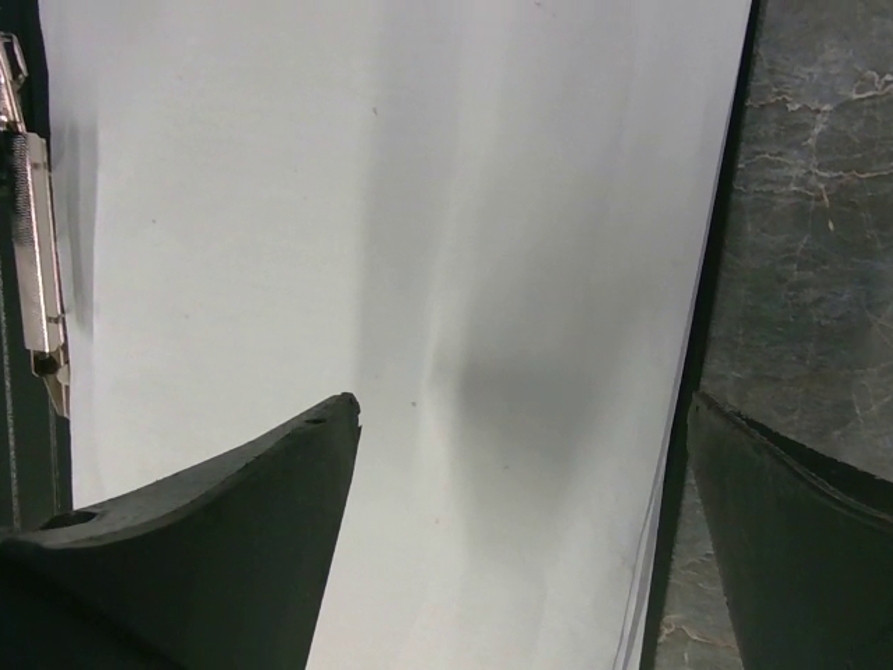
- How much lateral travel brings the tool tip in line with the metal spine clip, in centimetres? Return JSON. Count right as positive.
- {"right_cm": -16.8}
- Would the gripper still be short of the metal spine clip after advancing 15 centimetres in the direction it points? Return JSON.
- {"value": false}
